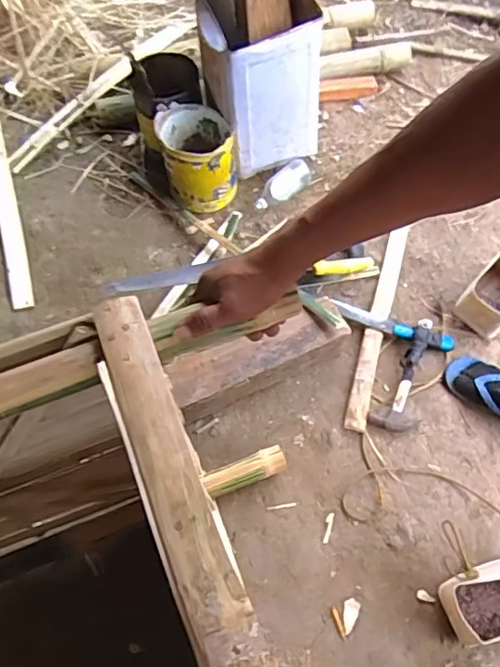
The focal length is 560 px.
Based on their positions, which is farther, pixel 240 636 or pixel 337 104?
pixel 337 104

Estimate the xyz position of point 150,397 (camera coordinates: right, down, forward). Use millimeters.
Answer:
(-83, 56, 475)

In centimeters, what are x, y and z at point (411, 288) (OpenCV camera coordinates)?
(37.8, -10.2, 128.3)

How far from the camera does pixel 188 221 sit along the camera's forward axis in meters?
1.42

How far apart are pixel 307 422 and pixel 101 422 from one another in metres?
0.50

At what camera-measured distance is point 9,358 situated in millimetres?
535

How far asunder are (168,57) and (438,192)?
1.16m

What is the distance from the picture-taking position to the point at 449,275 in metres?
1.31

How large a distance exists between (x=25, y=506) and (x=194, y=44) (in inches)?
51.79

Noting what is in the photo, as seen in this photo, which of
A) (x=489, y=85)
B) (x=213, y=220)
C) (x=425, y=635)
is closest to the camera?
(x=489, y=85)

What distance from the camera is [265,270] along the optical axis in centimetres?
49.5

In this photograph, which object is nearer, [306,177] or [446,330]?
[446,330]

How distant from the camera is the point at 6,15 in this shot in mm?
1517

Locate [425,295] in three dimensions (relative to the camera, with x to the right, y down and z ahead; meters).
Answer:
(0.406, -0.084, 1.268)

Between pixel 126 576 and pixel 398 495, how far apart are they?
1.777ft

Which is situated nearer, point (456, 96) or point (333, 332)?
point (456, 96)

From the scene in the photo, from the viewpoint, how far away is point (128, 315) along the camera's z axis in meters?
0.52

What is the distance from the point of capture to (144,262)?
1.36 meters

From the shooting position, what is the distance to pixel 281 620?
0.96 m

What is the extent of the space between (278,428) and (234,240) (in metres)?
0.49

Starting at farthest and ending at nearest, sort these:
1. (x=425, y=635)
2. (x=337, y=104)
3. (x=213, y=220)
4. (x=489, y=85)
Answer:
(x=337, y=104) > (x=213, y=220) > (x=425, y=635) > (x=489, y=85)

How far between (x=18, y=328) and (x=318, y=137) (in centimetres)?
91.5

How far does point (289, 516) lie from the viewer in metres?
1.04
